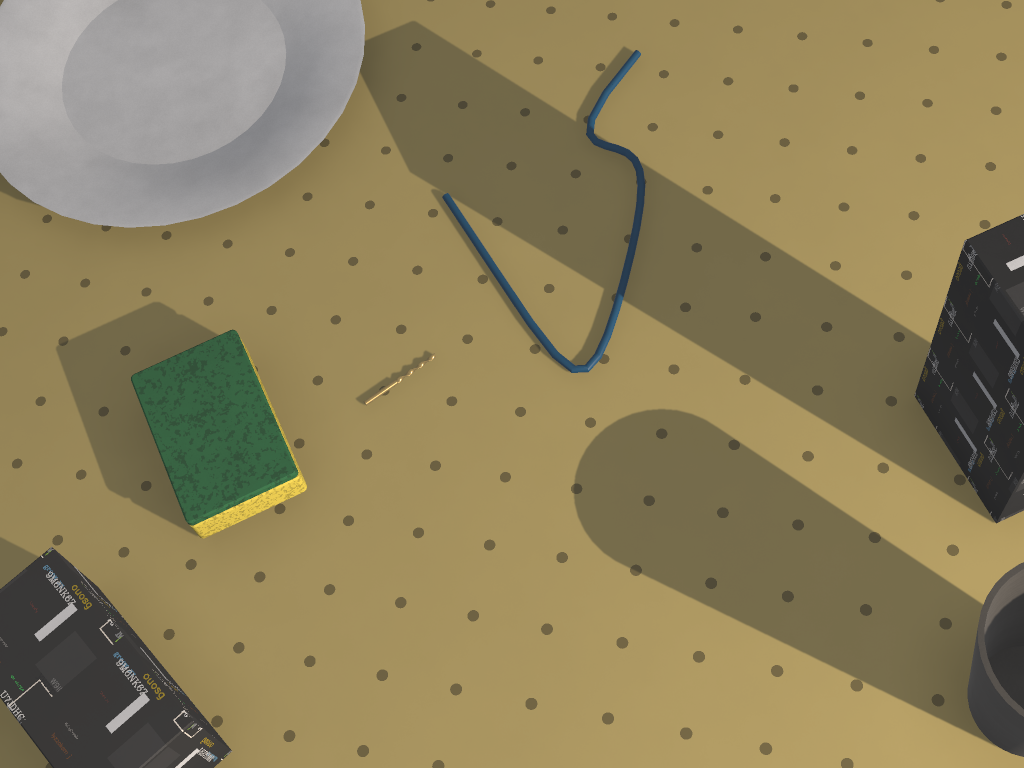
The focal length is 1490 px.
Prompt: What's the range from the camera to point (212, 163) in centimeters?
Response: ~96.5 cm

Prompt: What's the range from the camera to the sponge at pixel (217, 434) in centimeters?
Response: ~85.7 cm

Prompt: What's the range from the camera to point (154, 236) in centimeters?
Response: ~95.5 cm

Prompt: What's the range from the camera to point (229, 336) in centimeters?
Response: ~88.4 cm

